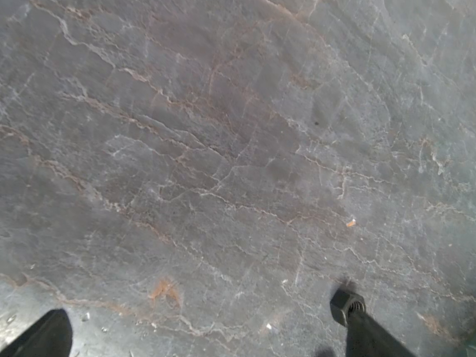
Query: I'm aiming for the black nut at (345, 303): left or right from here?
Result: Right.
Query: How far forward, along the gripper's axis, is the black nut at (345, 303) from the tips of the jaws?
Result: 6.9 cm.
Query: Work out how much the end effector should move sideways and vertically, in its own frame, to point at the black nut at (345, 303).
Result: 9.7 cm right, then 7.4 cm down.
